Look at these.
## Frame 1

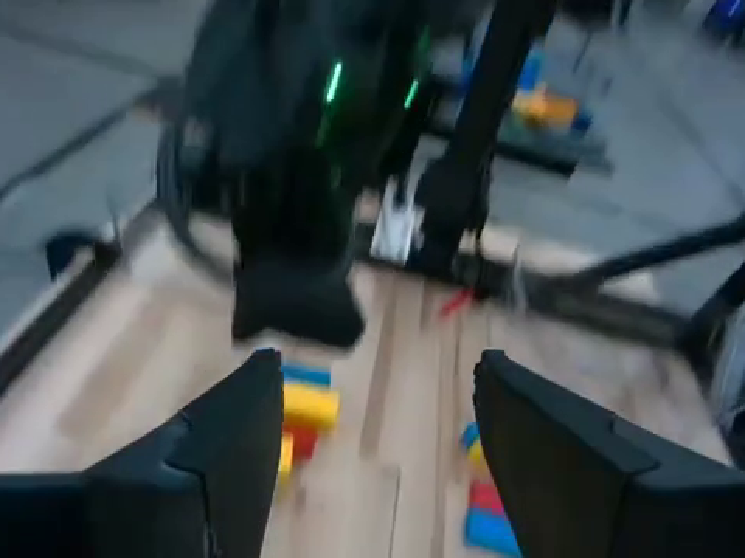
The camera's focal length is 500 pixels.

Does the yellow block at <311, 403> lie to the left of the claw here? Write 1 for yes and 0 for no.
1
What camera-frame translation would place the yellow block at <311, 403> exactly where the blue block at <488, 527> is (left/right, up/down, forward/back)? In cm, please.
15.2 centimeters right; 9.7 centimeters down; 3.9 centimeters back.
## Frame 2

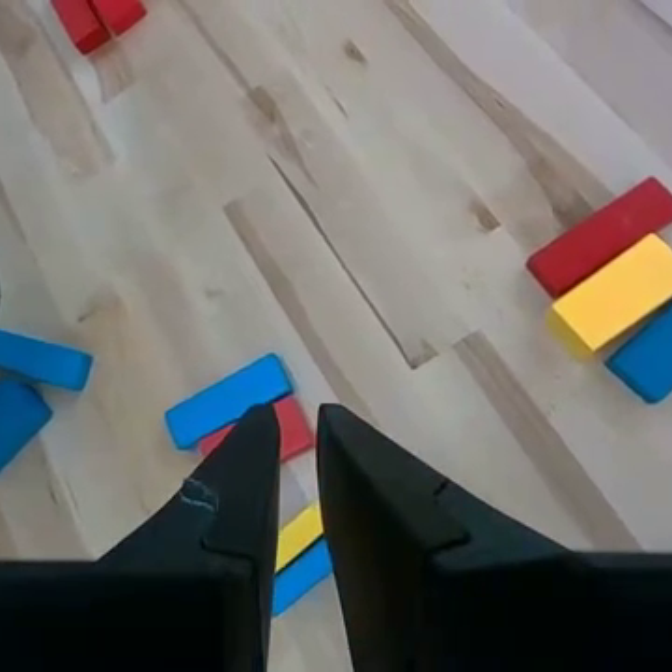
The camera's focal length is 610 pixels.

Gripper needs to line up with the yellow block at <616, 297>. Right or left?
Right.
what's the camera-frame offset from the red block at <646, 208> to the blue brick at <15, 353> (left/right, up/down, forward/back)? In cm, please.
36.0 centimeters left; 7.9 centimeters down; 8.5 centimeters forward.
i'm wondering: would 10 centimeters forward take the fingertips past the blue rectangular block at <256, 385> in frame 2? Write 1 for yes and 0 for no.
0
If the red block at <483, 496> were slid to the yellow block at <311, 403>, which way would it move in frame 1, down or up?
Up.
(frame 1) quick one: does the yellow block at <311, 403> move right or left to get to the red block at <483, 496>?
Right.
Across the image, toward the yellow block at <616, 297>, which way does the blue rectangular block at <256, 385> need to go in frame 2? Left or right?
Right.
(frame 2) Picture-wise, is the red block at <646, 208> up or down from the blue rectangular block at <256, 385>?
Up.
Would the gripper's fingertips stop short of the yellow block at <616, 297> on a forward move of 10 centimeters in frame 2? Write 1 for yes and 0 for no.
1
